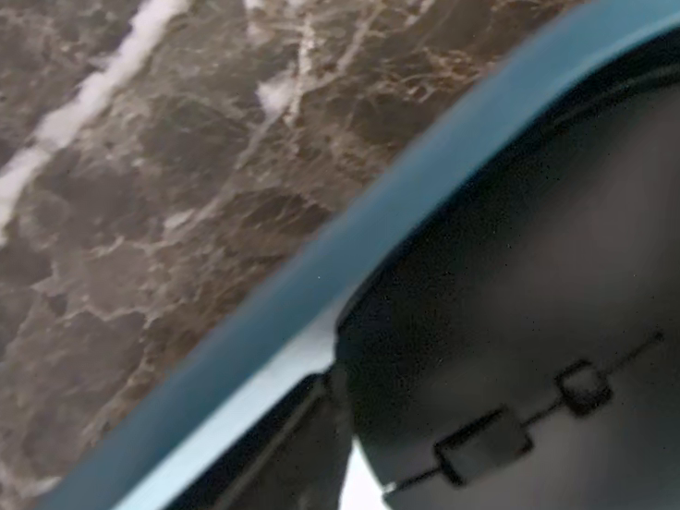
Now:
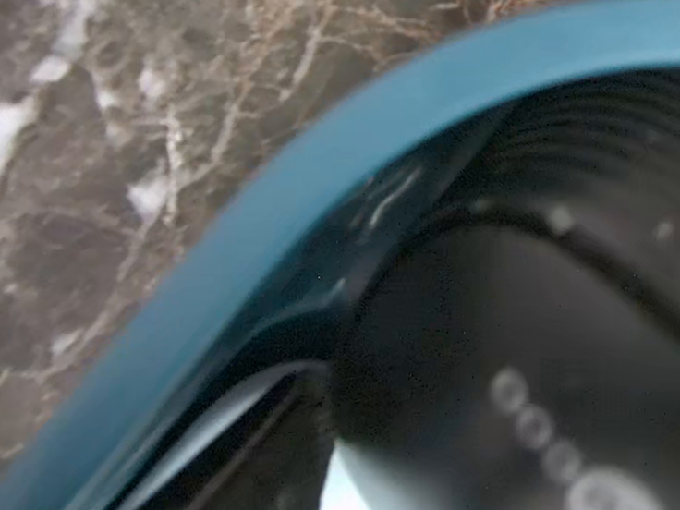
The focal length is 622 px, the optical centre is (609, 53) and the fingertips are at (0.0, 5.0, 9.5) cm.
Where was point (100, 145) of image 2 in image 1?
[240, 42]
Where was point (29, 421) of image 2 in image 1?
[132, 289]
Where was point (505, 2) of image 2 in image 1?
out of view
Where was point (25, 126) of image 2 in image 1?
[176, 14]
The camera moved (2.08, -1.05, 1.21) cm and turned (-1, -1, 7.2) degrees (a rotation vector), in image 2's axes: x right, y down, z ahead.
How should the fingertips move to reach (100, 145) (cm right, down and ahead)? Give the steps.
Match in image 1: (240, 42)
Lens distortion: small
With the camera's turn undone = (240, 42) rotated by (1, 1, -7.2) degrees = (255, 77)
Parallax in x = 255 - 100 = 155 px
Pixels from centre = 255 - 609 = -354 px
Depth = (focal length * move right - pixels from centre * move ahead) / parallax = (622 * 2.08 - (-354) * 1.21) / 155 = (1293.76 - (-428.34)) / 155 = 1722.1 / 155 = 11.1 cm
Right of the camera = (x - centre x) * depth / focal length = (100 - 609) * 11.1 / 622 = -9.1 cm
Down from the camera = (y - centre y) * depth / focal length = (145 - 53) * 11.1 / 622 = 1.6 cm
Offset = (right, down, depth) - fingertips = (-9.1, 1.6, 11.1) - (0.0, 5.0, 9.5) = (-9.1, -3.4, 1.6) cm
Between the fingers? no
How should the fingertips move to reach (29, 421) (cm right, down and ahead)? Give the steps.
Match in image 1: (132, 289)
Lens distortion: small
With the camera's turn undone = (132, 289) rotated by (1, 1, -7.2) degrees = (184, 330)
Parallax in x = 184 - 29 = 155 px
Pixels from centre = 184 - 609 = -425 px
Depth = (focal length * move right - pixels from centre * move ahead) / parallax = (622 * 2.08 - (-425) * 1.21) / 155 = (1293.76 - (-514.25)) / 155 = 1808.01 / 155 = 11.7 cm
Right of the camera: about -11.0 cm
Down from the camera: about 6.6 cm
Offset = (right, down, depth) - fingertips = (-11.0, 6.6, 11.7) - (0.0, 5.0, 9.5) = (-11.0, 1.6, 2.2) cm
Between the fingers? no
